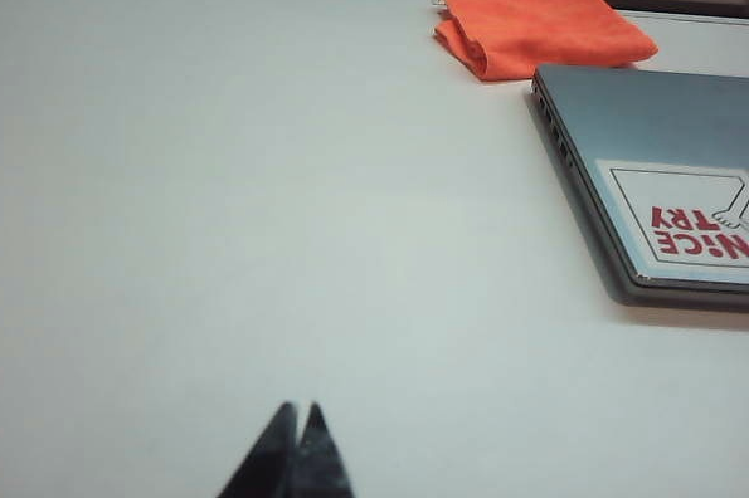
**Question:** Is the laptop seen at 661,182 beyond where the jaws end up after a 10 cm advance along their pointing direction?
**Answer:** yes

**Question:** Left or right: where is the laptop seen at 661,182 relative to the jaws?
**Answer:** right

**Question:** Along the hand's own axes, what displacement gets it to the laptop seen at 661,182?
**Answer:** right by 18.1 cm, down by 7.3 cm and forward by 22.9 cm

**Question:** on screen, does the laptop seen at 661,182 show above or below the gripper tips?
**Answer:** above

